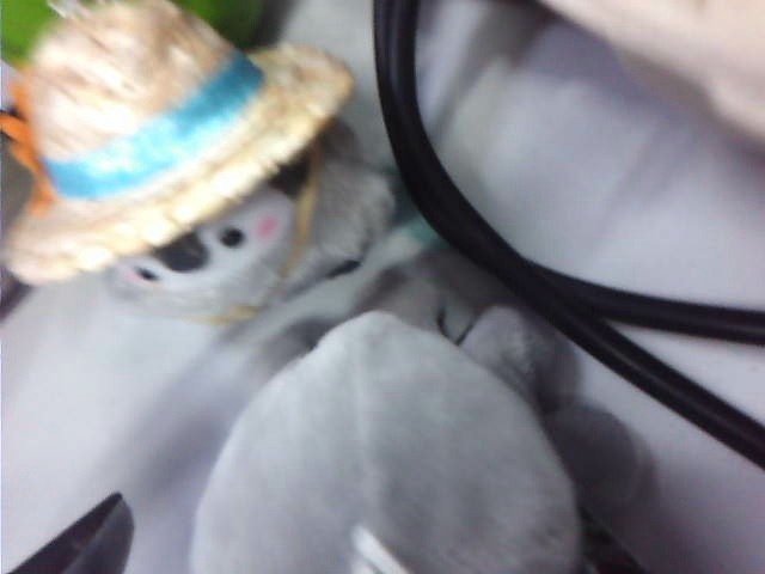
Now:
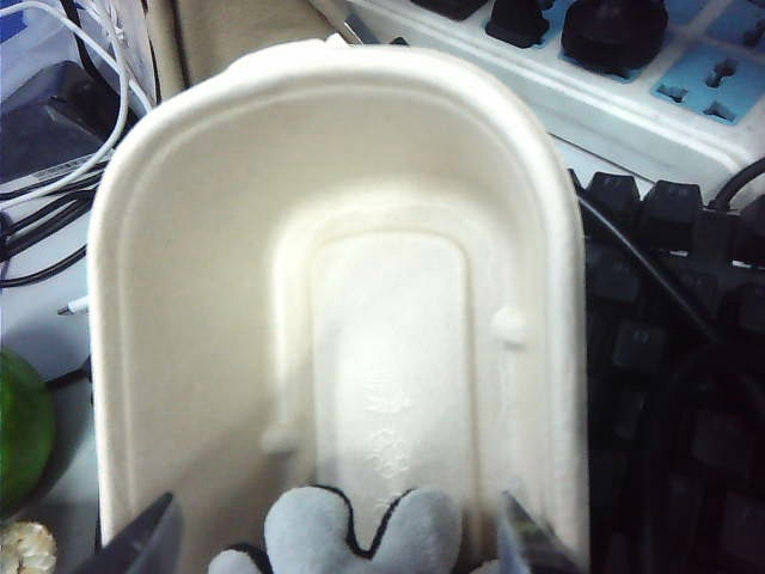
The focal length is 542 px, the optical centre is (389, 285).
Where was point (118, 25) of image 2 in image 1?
out of view
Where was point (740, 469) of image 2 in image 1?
out of view
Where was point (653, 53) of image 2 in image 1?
out of view
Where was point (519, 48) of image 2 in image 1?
out of view
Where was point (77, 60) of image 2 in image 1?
out of view
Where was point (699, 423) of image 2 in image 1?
out of view
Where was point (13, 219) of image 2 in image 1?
out of view
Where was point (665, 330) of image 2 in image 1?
out of view
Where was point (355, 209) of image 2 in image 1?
out of view
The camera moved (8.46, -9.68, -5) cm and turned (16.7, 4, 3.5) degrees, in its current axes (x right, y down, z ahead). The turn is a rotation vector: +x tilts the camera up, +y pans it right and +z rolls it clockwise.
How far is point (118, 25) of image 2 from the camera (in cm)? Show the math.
In image 1: out of view, so can't triangulate
Depth ≈ 28.9 cm
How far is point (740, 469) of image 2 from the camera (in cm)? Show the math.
In image 1: out of view, so can't triangulate
Depth ≈ 13.7 cm
